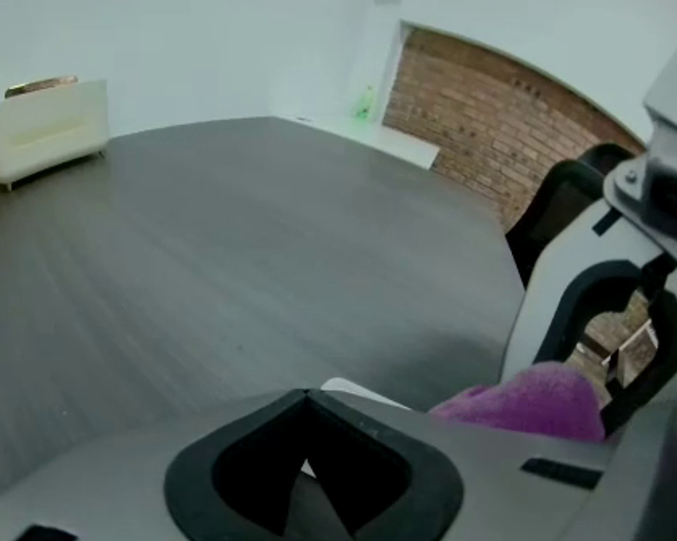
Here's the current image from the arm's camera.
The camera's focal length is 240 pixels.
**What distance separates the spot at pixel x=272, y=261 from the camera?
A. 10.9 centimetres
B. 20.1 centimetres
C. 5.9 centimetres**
B

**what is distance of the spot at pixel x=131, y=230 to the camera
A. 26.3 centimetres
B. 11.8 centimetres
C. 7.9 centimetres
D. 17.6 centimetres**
D

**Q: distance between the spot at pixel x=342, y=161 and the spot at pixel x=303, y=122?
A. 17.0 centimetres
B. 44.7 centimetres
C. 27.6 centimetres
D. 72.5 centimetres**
B

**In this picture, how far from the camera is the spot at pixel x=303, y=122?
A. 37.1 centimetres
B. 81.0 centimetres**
B

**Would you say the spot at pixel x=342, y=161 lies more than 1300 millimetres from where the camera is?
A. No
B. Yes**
A

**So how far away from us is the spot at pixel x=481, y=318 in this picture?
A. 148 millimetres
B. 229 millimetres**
B

